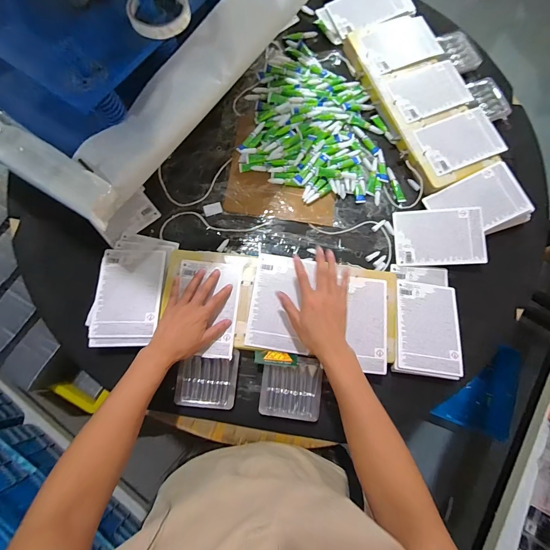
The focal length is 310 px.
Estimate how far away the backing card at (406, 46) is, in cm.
73.2
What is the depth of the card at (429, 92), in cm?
68.7
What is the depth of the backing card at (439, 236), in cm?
63.3
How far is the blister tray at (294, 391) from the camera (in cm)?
55.8
